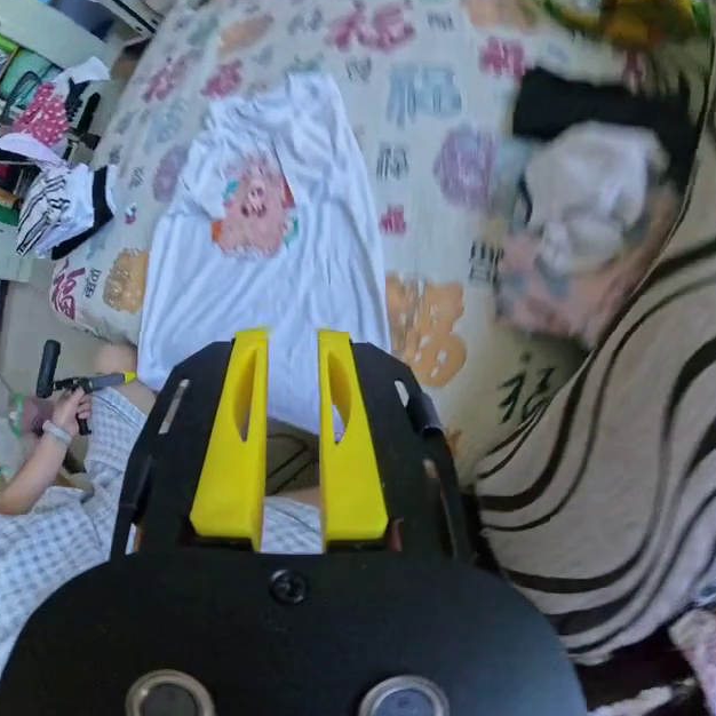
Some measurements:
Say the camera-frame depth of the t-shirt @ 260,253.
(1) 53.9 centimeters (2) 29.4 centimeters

1

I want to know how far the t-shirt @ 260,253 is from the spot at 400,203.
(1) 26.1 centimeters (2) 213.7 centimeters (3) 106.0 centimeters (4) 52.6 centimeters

1

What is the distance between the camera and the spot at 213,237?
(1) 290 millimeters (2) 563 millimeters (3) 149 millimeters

2

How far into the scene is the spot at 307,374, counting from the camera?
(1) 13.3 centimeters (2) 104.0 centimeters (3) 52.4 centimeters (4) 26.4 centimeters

3

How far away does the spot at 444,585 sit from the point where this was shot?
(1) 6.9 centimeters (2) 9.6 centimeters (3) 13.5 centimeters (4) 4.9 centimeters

4

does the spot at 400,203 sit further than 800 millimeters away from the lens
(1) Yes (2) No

2

